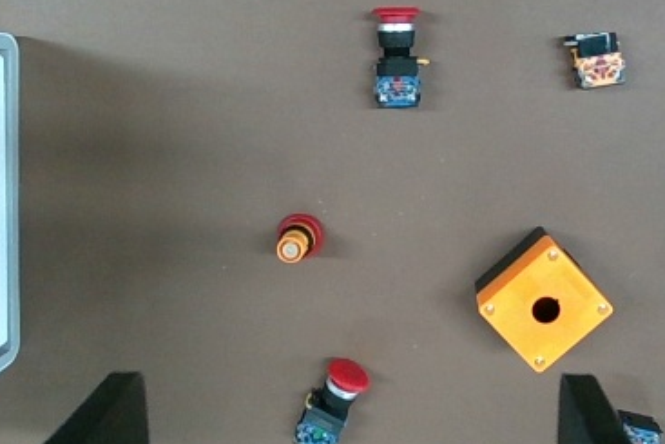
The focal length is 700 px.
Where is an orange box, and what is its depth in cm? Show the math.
Pixel: (540, 303)
Opposite edges: (502, 260), (577, 342)
Size in pixels = sqrt((577 - 502)**2 + (342 - 260)**2) = 111 px
Physical size ~ 8.5 cm
Distance = focal length * physical size / size in pixels = 700 * 8.5 / 111 = 53.6 cm
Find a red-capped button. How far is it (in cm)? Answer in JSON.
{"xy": [346, 376], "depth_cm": 59.1}
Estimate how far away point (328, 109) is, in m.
0.58
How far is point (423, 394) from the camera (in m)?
0.62
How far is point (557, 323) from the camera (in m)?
0.54
